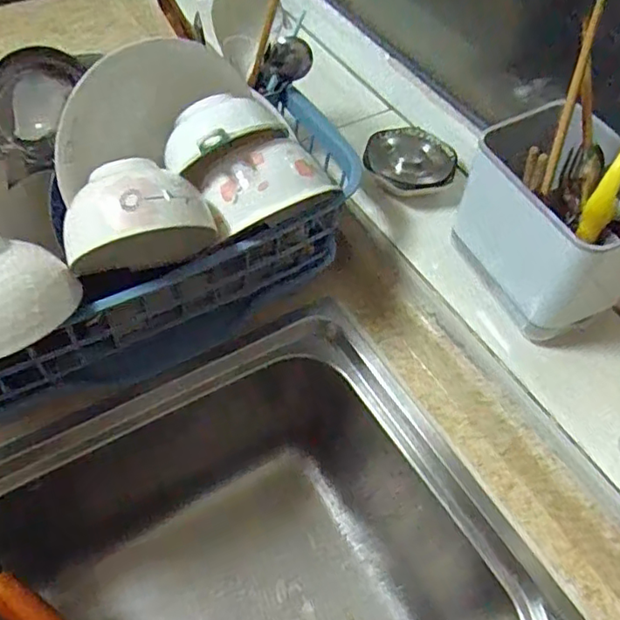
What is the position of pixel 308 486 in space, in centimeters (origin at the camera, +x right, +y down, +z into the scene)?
(-0.2, 21.3, 71.4)

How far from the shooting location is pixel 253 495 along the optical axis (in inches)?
27.95

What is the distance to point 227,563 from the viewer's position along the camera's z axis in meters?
0.668

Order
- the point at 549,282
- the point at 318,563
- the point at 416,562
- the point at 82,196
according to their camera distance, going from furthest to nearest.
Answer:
the point at 318,563, the point at 416,562, the point at 549,282, the point at 82,196

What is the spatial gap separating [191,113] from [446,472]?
0.372 meters

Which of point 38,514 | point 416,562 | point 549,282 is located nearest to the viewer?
point 549,282

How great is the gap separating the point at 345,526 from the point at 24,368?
41.4 cm

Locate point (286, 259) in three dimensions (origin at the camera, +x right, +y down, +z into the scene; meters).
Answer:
(-0.021, -0.046, 0.542)

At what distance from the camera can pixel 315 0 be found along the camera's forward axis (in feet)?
2.628

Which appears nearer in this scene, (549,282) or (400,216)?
(549,282)

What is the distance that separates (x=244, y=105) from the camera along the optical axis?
18.52 inches

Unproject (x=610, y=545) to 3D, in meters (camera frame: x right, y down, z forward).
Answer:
(0.231, 0.181, 0.455)

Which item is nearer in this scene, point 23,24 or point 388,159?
point 388,159

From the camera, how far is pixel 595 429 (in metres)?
0.502

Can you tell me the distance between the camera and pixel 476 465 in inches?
20.64

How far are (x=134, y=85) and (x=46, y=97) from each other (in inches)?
2.99

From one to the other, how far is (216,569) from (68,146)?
0.473 metres

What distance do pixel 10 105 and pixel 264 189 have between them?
0.672 ft

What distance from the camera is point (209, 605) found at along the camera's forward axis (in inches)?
25.19

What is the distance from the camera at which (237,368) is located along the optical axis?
0.576 m

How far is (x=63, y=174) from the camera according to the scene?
0.473m

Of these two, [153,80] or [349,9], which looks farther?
[349,9]

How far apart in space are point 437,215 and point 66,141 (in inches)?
13.57
